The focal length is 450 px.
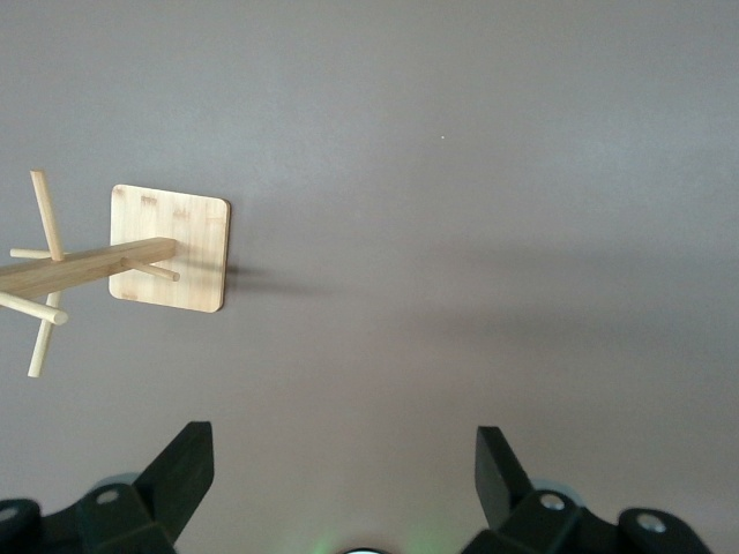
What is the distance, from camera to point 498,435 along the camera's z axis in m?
0.141

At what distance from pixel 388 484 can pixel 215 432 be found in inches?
10.79

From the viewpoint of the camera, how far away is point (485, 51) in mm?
563

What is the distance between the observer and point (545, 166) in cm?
58.7

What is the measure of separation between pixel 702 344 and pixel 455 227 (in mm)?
387

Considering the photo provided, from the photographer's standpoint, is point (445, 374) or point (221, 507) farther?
point (221, 507)

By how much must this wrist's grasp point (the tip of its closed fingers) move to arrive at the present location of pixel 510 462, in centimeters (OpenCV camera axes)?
(4.9, -1.1, -3.9)

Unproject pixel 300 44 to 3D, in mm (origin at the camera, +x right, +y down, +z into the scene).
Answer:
(-93, -304, 570)

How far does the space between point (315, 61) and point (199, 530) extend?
72.0 centimetres

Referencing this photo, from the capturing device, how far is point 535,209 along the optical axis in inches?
23.51

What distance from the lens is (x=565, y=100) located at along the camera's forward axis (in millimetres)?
571

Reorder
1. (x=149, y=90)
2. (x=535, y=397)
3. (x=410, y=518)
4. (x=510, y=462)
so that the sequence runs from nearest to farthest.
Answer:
(x=510, y=462), (x=149, y=90), (x=535, y=397), (x=410, y=518)

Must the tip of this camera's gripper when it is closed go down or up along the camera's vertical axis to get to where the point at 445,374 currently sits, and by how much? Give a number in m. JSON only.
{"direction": "down", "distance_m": 0.071}

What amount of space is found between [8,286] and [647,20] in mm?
728

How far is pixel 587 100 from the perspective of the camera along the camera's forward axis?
570 mm

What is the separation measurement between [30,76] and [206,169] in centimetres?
25.7

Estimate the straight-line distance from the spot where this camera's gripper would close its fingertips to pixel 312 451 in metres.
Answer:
0.551

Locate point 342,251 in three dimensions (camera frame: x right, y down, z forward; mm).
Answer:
(-42, -42, 616)

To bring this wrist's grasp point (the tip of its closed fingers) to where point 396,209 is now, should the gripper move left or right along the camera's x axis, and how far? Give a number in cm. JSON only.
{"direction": "right", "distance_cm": 4.2}

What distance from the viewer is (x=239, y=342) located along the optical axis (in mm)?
645

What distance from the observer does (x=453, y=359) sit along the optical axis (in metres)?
0.639

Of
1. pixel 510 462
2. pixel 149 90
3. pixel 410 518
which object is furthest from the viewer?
pixel 410 518

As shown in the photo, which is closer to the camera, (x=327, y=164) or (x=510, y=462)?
(x=510, y=462)

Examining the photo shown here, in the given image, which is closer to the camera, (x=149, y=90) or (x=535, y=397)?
(x=149, y=90)

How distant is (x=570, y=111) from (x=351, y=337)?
1.374 feet

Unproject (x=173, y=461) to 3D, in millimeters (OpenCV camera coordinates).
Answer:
(-56, 51, 125)

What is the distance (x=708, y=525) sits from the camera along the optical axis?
0.670m
